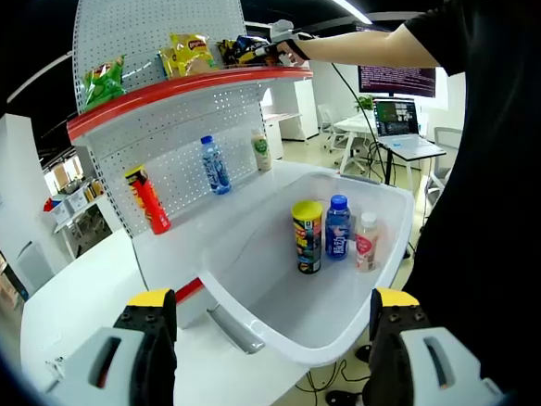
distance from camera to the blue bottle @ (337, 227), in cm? Somewhere near 45.8 centimetres.
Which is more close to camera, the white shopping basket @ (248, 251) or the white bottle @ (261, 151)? The white shopping basket, by the look of it.
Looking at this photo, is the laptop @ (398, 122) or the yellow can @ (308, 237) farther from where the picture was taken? That would be the laptop.
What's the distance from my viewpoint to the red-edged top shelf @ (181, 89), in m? It's 0.303 metres away.
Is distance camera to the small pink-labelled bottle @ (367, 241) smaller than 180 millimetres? no
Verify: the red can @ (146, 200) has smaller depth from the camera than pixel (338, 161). yes
